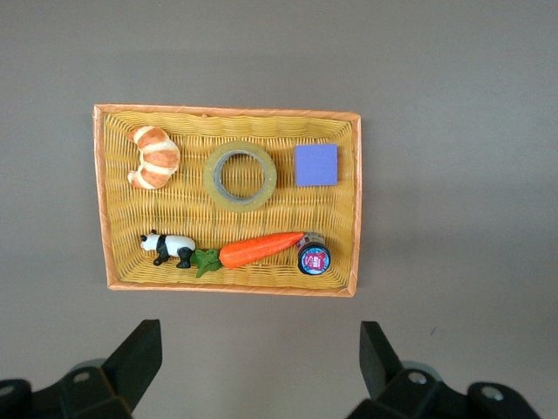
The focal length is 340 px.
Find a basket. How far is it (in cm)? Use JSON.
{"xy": [179, 209], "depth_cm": 57.2}
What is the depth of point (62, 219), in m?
0.574
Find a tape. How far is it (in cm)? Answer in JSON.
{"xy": [237, 204], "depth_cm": 52.3}
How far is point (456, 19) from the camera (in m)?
0.539
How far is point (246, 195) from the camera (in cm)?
57.3
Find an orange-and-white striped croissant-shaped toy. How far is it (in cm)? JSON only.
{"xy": [159, 154], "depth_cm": 51.0}
